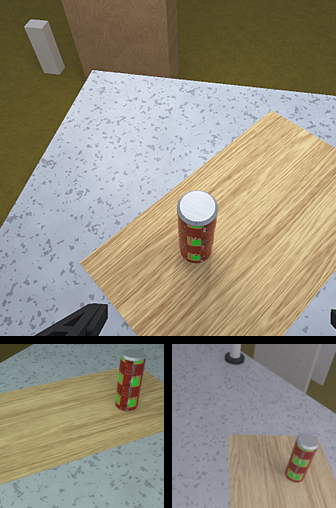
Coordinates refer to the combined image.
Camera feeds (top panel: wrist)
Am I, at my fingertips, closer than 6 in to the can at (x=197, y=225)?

no

